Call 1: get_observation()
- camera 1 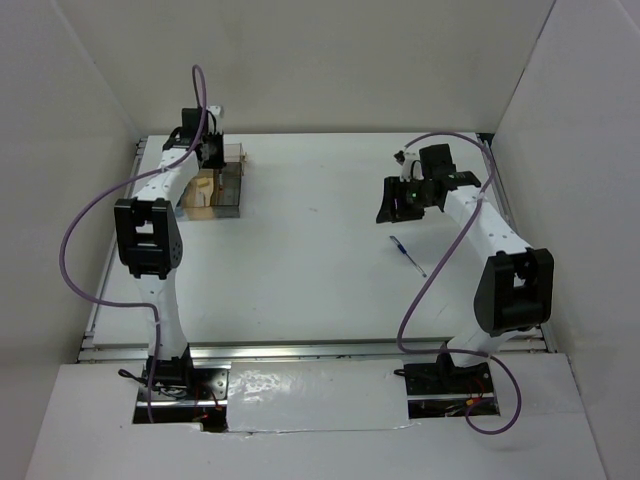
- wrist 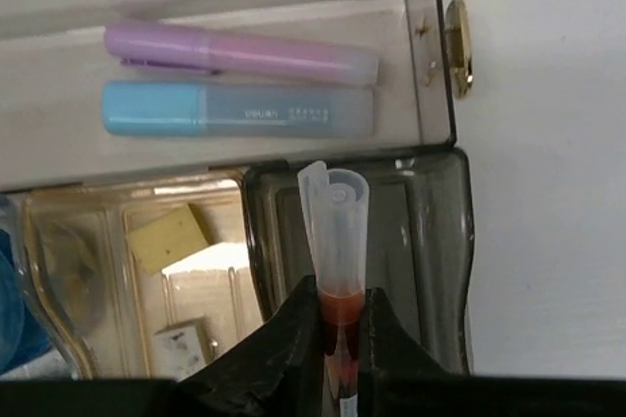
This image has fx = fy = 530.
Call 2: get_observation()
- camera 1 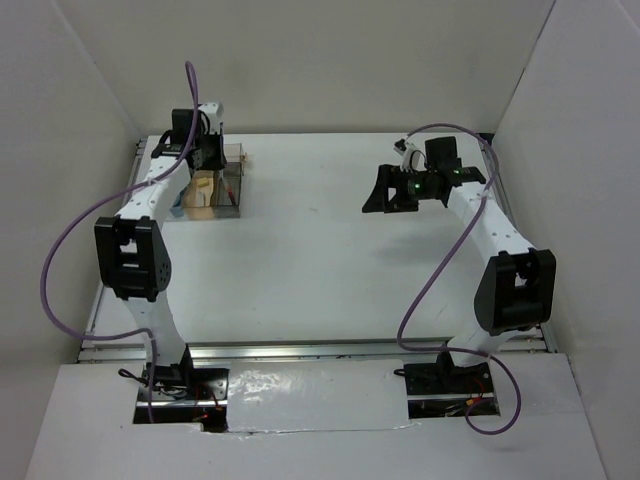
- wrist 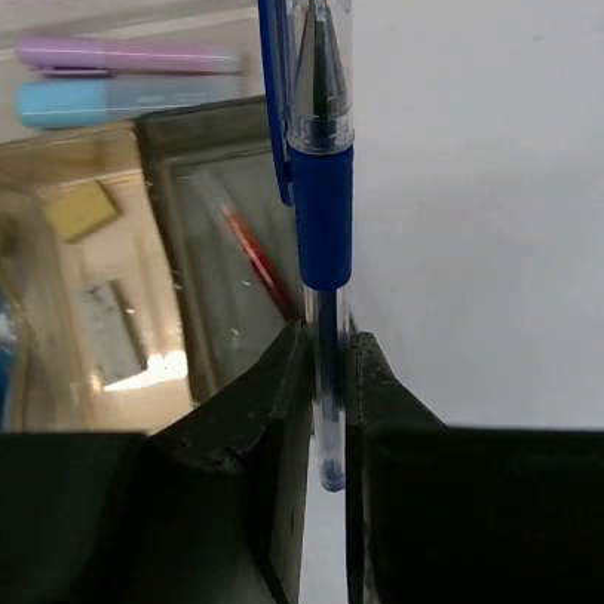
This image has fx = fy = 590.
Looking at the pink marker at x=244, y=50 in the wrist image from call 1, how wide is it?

Around 0.017 m across.

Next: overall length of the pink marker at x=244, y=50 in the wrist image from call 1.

It's 0.117 m long.

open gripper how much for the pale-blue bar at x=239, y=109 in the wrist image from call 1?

roughly 0.023 m

